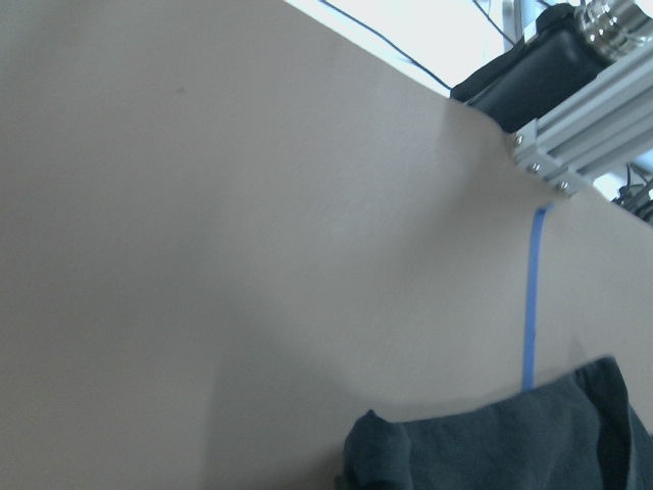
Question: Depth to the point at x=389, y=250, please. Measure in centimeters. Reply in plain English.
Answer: Close to 30.7 cm.

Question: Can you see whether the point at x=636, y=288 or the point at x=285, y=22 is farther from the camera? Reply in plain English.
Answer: The point at x=636, y=288.

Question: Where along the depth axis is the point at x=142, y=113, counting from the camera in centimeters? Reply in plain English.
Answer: The point at x=142, y=113 sits about 26.6 cm away.

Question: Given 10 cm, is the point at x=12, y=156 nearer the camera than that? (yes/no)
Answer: No

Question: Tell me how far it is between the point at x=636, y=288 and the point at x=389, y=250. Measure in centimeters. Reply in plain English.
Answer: Close to 24.9 cm.

